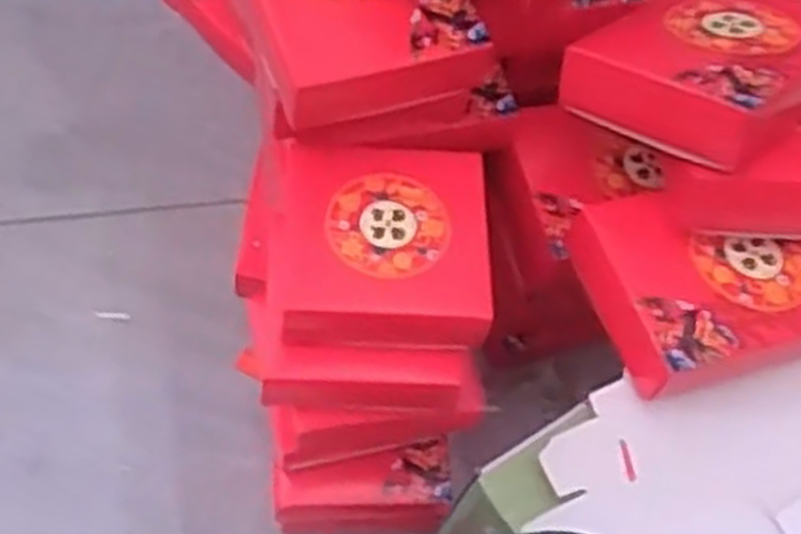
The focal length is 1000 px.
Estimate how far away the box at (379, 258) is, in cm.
65.3
